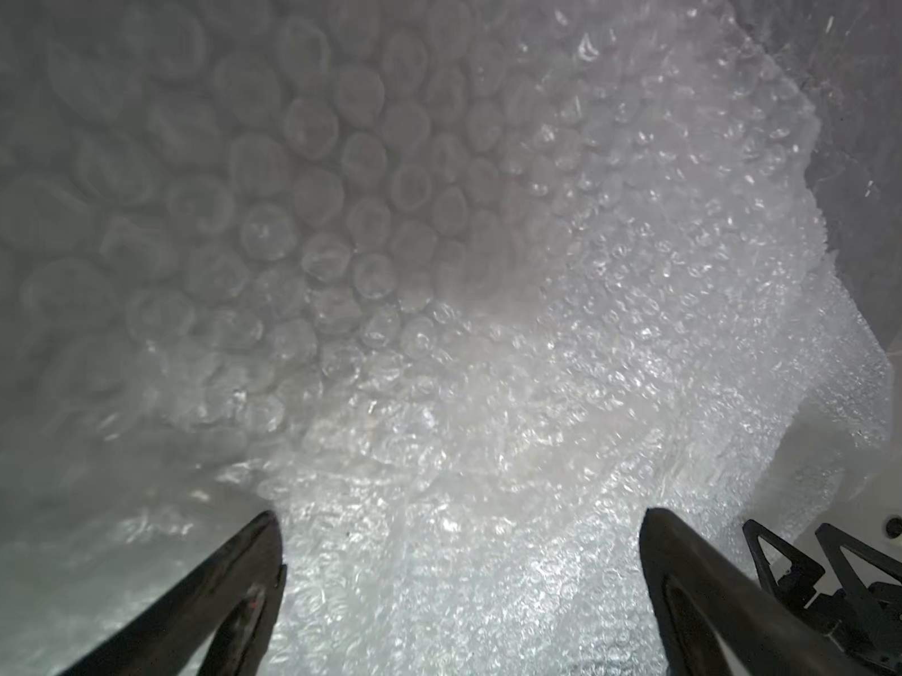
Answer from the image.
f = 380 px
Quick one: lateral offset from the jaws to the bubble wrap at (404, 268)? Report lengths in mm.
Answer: Left: 15 mm
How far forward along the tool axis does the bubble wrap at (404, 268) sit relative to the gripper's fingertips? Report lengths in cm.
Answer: Approx. 3.0 cm
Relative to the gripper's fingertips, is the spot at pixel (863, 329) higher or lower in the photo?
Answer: Higher
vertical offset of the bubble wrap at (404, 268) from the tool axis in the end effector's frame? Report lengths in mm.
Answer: Up: 57 mm
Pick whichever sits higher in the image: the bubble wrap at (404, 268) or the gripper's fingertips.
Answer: The bubble wrap at (404, 268)
